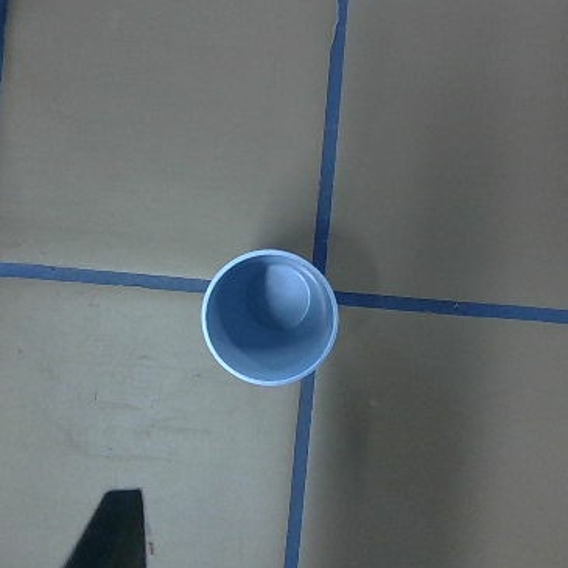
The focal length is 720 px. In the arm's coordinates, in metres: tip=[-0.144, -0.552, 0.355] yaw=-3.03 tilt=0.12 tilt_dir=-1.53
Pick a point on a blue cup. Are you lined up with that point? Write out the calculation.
Blue cup: at (269, 307)
Where the gripper would land: (325, 350)
Gap right in the image ≈ -0.036 m
Gap up in the image ≈ 0.019 m
Image right, in the arm's axes = (cos(yaw), sin(yaw)) = (cos(-3.03), sin(-3.03)) = (-0.994, -0.111)
Image up, in the arm's axes = (-sin(yaw), cos(yaw)) = (0.111, -0.994)
Move = gap right × image right + gap up × image up = -0.036 × (-0.994, -0.111) + 0.019 × (0.111, -0.994) = (0.038, -0.015) m
New position = tip + move = (-0.144, -0.552) + (0.038, -0.015) = (-0.106, -0.567) m
Length of the move = √(0.038² + (-0.015)²) = 0.041 m
Lined up (within 0.02 m)? 0.041 ≥ 0.02, so no
